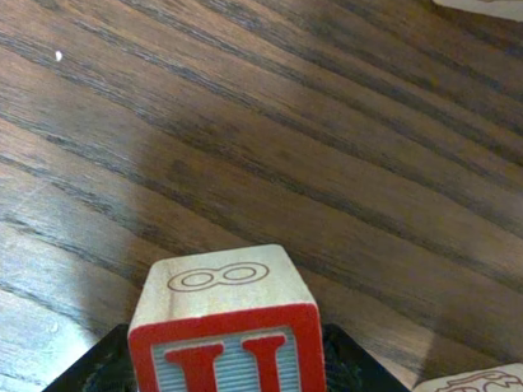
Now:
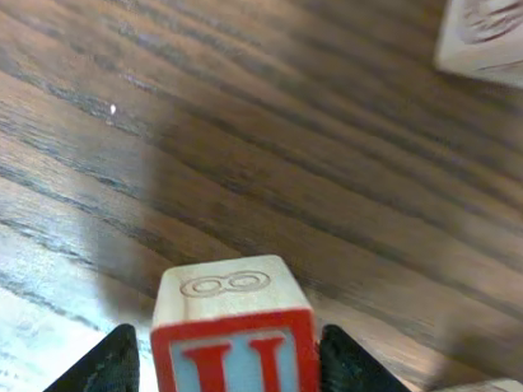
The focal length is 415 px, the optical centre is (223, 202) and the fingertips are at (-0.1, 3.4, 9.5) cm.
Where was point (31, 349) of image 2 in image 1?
out of view
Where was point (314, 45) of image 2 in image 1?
out of view
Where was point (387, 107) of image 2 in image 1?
[374, 50]
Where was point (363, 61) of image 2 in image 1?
out of view
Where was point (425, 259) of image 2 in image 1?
[424, 227]
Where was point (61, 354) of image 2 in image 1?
[11, 336]
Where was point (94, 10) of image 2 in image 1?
out of view
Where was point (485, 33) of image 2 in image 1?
out of view
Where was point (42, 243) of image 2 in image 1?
out of view
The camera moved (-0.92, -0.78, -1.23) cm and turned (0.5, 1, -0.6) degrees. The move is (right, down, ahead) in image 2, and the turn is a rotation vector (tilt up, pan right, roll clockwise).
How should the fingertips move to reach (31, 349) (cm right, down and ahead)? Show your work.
Match in image 1: out of view, so can't triangulate
Depth by eye: about 10.5 cm
Right of the camera = (x - centre x) * depth / focal length = (31 - 223) * 10.5 / 415 = -4.9 cm
Down from the camera = (y - centre y) * depth / focal length = (349 - 202) * 10.5 / 415 = 3.7 cm
Offset = (right, down, depth) - fingertips = (-4.9, 3.7, 10.5) - (-0.1, 3.4, 9.5) = (-4.8, 0.3, 1.0) cm
Is that point where the fingertips would close? maybe
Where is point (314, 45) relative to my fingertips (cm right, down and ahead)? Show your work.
Match in image 1: out of view, so can't triangulate
Depth by eye: about 9.5 cm
Right of the camera = (x - centre x) * depth / focal length = (314 - 223) * 9.5 / 415 = 2.1 cm
Down from the camera = (y - centre y) * depth / focal length = (45 - 202) * 9.5 / 415 = -3.6 cm
Offset = (right, down, depth) - fingertips = (2.1, -3.6, 9.5) - (-0.1, 3.4, 9.5) = (2.2, -7.0, 0.0) cm
Is that point where the fingertips would close? no
